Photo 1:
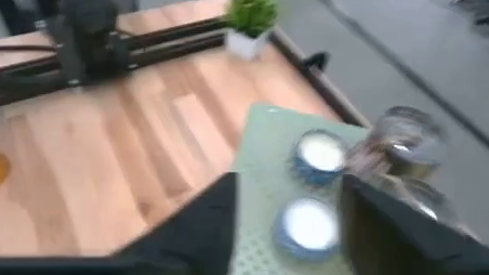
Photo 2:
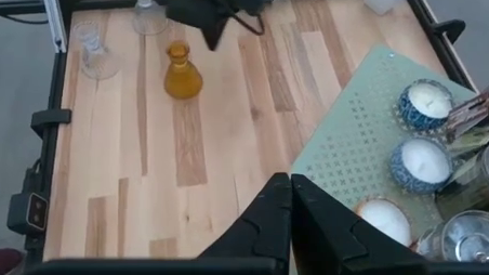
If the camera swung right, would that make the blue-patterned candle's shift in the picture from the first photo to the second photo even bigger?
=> no
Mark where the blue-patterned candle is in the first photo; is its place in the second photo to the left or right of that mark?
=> right
